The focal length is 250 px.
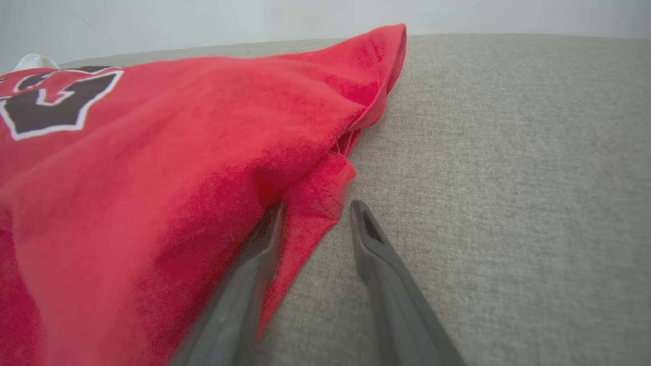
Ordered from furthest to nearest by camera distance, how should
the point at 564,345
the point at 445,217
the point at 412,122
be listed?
the point at 412,122
the point at 445,217
the point at 564,345

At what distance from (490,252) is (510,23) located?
411mm

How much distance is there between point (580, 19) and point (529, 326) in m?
0.452

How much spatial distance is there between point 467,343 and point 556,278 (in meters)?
0.034

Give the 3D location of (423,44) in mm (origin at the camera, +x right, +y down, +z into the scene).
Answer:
(69, -112, 172)

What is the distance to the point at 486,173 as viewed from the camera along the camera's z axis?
0.096 meters

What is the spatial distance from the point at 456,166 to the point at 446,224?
2.8 centimetres

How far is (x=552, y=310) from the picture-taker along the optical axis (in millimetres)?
67

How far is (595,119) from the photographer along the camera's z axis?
101mm

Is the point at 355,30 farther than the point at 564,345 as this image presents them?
Yes

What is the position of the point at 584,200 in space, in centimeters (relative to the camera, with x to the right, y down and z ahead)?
(8.9, -0.1, 8.2)

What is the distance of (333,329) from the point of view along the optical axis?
76 mm

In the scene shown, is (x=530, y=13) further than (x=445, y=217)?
Yes

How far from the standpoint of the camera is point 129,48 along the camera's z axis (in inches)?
19.20

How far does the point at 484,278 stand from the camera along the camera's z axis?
0.075m

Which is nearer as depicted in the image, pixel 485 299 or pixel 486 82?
pixel 485 299

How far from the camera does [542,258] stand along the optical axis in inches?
2.93

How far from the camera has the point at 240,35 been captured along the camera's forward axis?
0.425m

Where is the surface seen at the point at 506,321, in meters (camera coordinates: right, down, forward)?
(0.050, 0.033, 0.068)

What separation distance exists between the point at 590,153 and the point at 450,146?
51 mm

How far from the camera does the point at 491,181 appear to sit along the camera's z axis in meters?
0.093

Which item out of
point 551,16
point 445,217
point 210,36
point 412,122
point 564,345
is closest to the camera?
point 564,345
